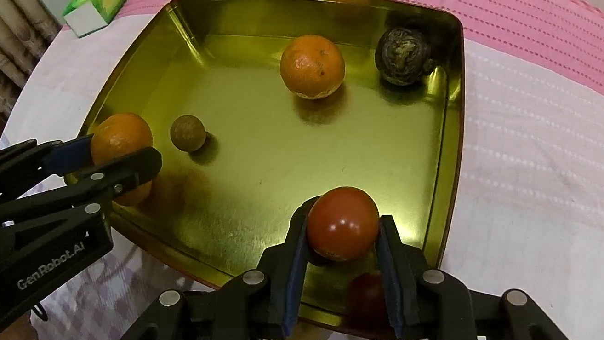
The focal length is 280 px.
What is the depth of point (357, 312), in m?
0.109
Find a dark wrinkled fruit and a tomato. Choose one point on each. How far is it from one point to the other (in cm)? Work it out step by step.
Dark wrinkled fruit: pixel (403, 59), depth ≈ 16.3 cm
Tomato: pixel (344, 217), depth ≈ 10.4 cm
Difference across the image ≈ 8.8 cm
Depth difference = 16.3 - 10.4 = 5.9 cm
Total distance = √(difference across the image² + depth difference²) = √(8.8² + 5.9²) = 10.6 cm
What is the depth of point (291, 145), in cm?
17.5
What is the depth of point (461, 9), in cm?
21.9
